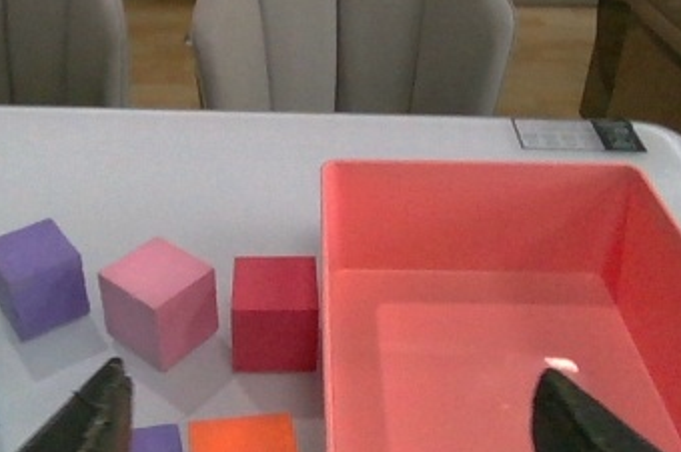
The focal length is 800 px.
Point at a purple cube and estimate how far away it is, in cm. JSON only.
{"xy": [35, 265], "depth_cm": 59.3}
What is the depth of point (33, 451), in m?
0.08
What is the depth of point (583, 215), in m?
0.63
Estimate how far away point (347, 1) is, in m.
1.20
